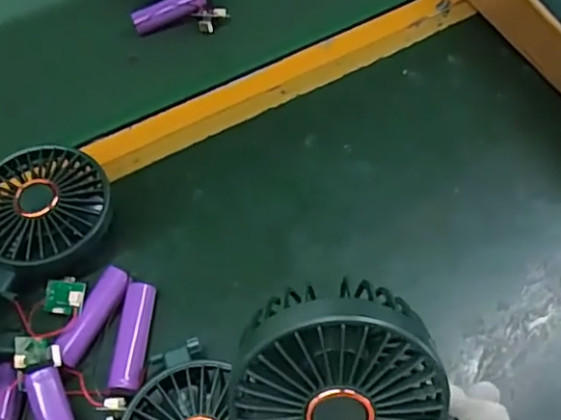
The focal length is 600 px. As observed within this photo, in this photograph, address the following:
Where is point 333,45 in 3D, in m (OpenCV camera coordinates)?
(0.044, -0.138, 0.506)

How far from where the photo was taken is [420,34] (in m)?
0.507

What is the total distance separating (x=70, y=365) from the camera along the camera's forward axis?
1.184 feet

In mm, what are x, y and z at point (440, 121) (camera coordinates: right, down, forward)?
(125, -68, 467)

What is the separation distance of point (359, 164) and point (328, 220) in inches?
2.15

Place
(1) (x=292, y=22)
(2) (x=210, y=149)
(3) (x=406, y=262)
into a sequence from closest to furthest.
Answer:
(3) (x=406, y=262)
(2) (x=210, y=149)
(1) (x=292, y=22)

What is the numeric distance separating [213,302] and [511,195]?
22.6 centimetres

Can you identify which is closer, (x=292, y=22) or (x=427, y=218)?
(x=427, y=218)

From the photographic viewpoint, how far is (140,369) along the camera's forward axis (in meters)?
0.363

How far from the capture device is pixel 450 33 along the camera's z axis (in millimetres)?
509

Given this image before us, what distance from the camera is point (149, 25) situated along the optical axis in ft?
1.696

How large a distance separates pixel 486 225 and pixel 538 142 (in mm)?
85

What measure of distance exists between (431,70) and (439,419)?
0.321 metres

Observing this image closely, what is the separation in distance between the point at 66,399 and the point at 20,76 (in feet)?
0.948

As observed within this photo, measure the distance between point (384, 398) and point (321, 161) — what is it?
239 millimetres

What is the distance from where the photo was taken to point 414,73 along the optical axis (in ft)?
1.602

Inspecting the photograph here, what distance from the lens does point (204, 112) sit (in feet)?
1.543

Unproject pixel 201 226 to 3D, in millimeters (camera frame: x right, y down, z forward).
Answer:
(-55, 12, 424)

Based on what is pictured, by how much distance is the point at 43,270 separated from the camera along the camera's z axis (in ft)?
1.246

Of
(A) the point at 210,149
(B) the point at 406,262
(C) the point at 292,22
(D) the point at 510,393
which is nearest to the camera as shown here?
(D) the point at 510,393

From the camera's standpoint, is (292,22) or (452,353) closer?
(452,353)

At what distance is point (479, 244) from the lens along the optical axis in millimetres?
415

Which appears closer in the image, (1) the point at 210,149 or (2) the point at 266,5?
(1) the point at 210,149
